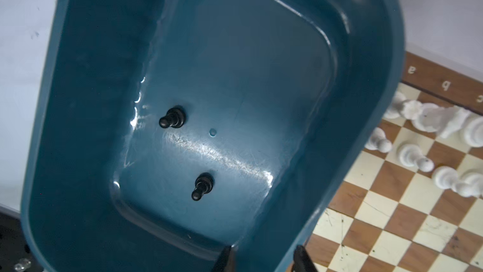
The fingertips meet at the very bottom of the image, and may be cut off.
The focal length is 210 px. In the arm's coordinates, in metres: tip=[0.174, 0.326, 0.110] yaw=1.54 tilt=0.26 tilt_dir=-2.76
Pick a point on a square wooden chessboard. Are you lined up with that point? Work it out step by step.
Square wooden chessboard: at (474, 267)
Where the gripper would land: (271, 172)
Error right in the picture: about 0.168 m
Error up in the picture: about -0.068 m
Picture right, in the arm's axes = (cos(yaw), sin(yaw)) = (cos(1.54), sin(1.54)) = (0.031, 1.000)
Picture up, in the arm's axes = (-sin(yaw), cos(yaw)) = (-1.000, 0.031)
Move = error right * picture right + error up * picture up = 0.168 * (0.031, 1.000) + (-0.068) * (-1.000, 0.031) = (0.073, 0.166) m
New position = tip + move = (0.174, 0.326) + (0.073, 0.166) = (0.247, 0.492) m
Distance to move = sqrt(0.073^2 + 0.166^2) = 0.181 m
Lined up (within 0.02 m)? 0.181 >= 0.02, so no
